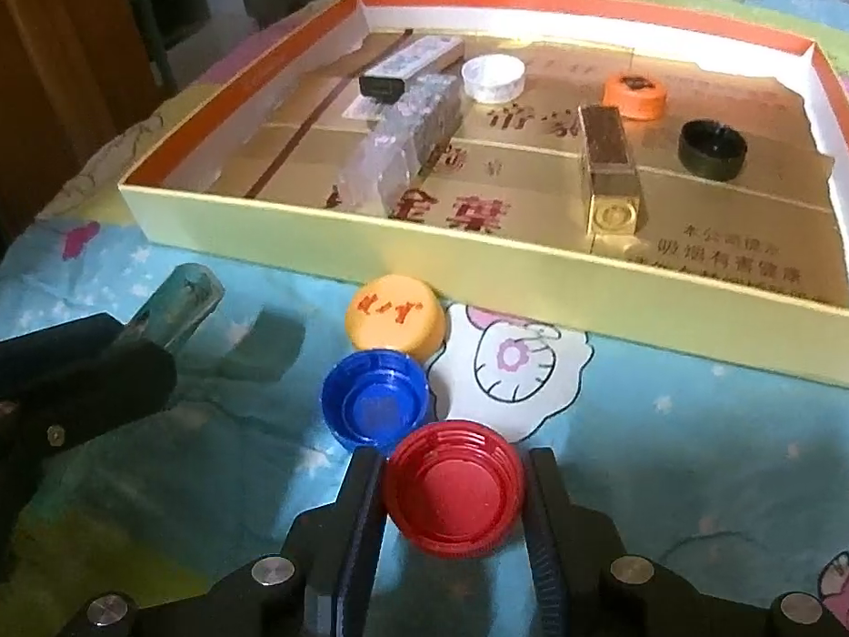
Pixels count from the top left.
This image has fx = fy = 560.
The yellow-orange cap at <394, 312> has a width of 3.1 centimeters.
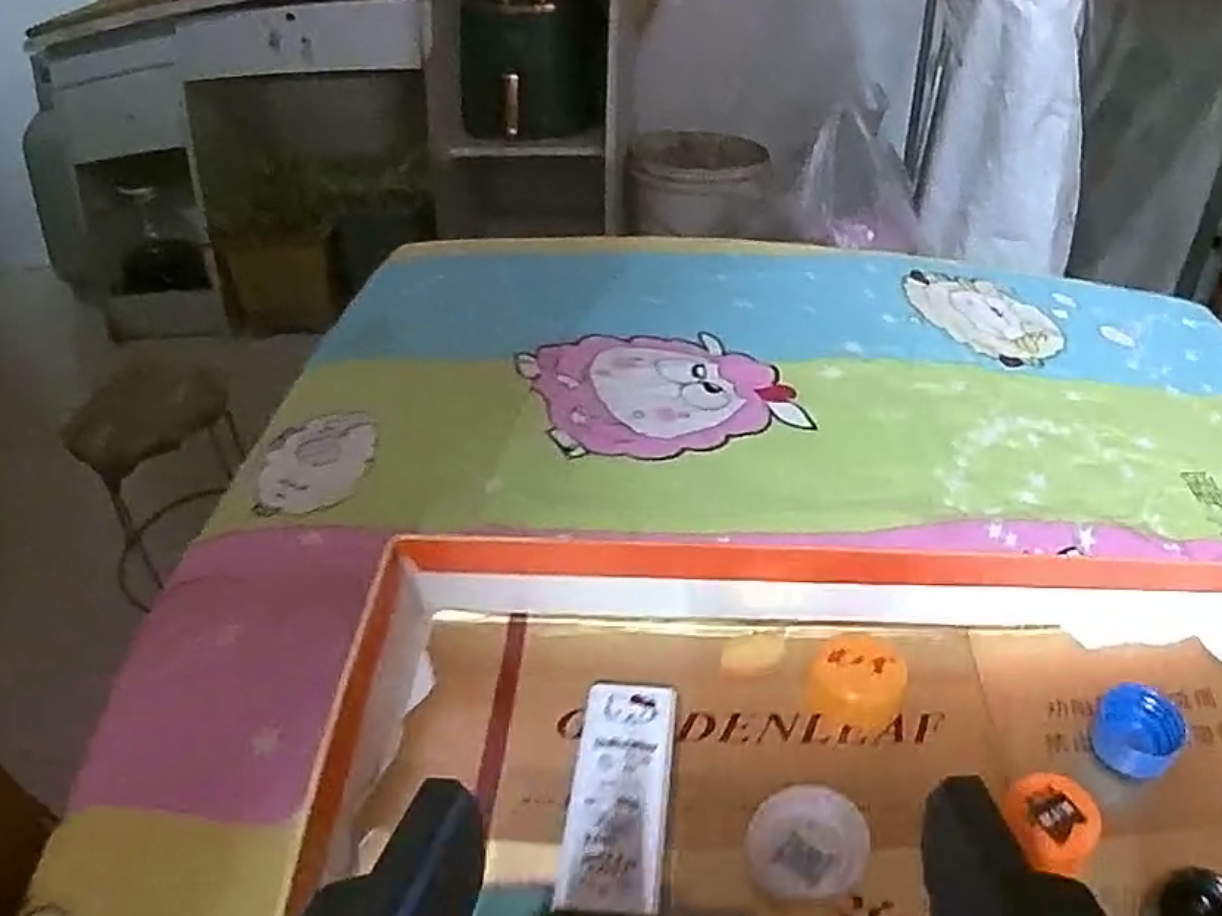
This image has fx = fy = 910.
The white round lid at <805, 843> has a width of 3.1 centimeters.
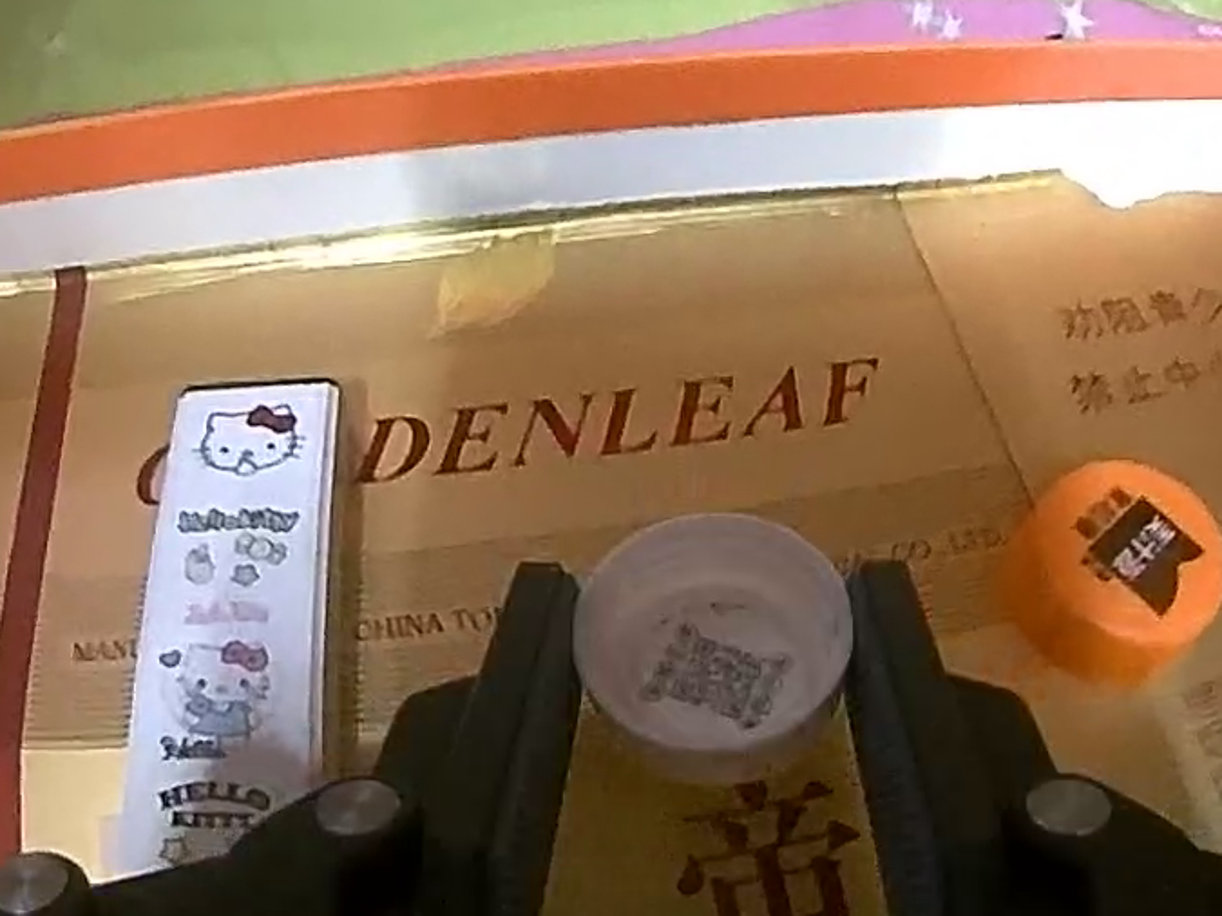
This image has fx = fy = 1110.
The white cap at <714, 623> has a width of 2.9 centimeters.
